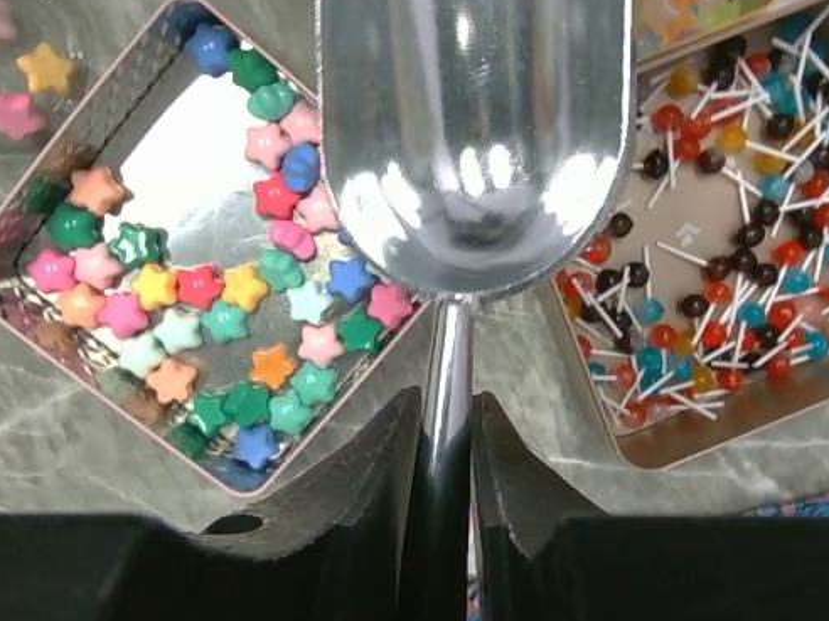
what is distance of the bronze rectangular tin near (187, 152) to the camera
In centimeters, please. Close to 33.5 centimeters.
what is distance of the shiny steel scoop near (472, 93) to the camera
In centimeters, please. Close to 12.1 centimeters.
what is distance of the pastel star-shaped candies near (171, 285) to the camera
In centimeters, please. Close to 33.2 centimeters.
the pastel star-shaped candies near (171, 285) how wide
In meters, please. Looks like 0.022 meters.
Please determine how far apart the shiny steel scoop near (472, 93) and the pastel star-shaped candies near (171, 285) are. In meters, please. 0.260 meters
